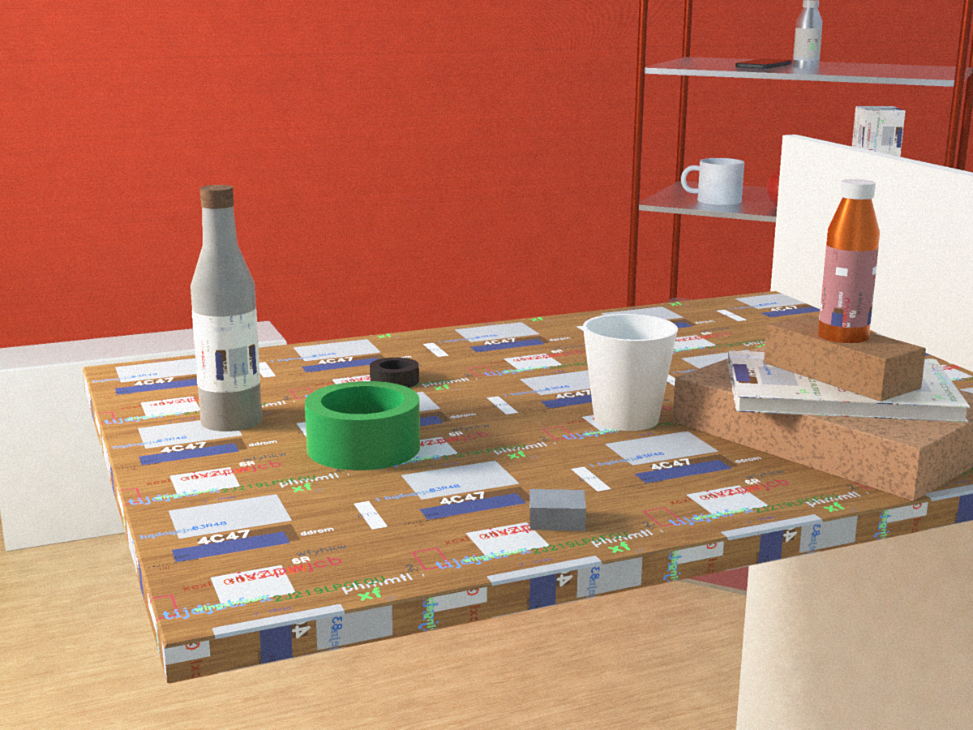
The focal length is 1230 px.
Prompt: Please give distance of the block located at x=557, y=509 from the spot at x=893, y=331. Answer in m.
Response: 0.68

Prompt: Please give distance of the bottle located at x=225, y=321 from the spot at x=490, y=580. Answer in m.
Response: 0.40

Prompt: Please give distance of the spot at x=942, y=284 from the spot at x=118, y=166. Answer in m.
Response: 2.39

Prompt: Please give distance of the spot at x=873, y=341 from the spot at x=910, y=603. Answer in m.
Response: 0.52

Prompt: Which is nearer to the camera, would you say: the block located at x=557, y=509 or the bottle located at x=225, y=321?
Response: block

Prompt: From the camera, how far is the spot at x=490, y=580? Answer in m.
Response: 0.90

